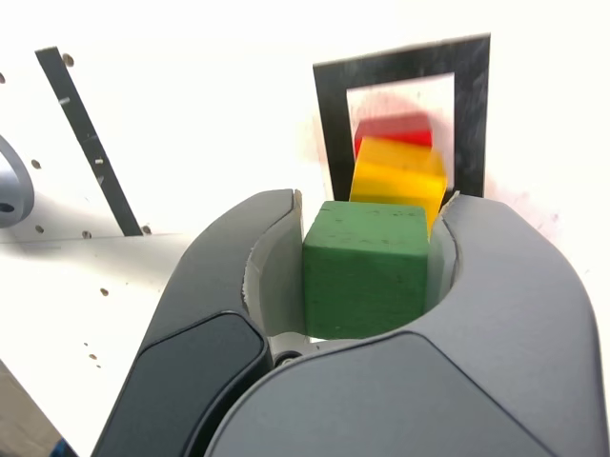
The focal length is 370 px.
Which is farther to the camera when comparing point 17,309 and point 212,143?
point 17,309

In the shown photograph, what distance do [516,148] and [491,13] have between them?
0.249 feet

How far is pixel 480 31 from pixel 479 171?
0.079 m

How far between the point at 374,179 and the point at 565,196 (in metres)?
0.141

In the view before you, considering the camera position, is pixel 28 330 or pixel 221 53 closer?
pixel 221 53

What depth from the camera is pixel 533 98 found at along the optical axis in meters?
0.205

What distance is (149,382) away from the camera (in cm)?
6.4

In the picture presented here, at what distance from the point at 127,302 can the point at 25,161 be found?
0.506 ft

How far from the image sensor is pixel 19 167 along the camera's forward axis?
0.305 m

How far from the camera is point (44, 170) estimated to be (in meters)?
0.306

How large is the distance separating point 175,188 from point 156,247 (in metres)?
0.066

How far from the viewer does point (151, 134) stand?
268 mm

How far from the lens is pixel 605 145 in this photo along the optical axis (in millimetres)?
209

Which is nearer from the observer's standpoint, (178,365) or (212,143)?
(178,365)

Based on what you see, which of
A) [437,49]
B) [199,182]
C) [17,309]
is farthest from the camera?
[17,309]

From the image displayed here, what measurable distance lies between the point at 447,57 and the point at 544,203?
0.363ft

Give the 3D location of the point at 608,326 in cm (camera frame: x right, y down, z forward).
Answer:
(22.0, 7.0, 26.5)

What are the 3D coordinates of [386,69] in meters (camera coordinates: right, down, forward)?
(0.049, -0.092, 0.214)

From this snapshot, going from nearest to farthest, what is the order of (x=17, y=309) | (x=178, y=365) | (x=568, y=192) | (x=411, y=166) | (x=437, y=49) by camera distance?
(x=178, y=365), (x=411, y=166), (x=437, y=49), (x=568, y=192), (x=17, y=309)

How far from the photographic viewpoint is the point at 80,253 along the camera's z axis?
1.141ft

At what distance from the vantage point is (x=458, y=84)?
0.210 meters

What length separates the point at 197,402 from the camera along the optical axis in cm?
6.0

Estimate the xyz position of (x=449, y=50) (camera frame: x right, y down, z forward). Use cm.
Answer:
(8.1, -9.8, 20.2)
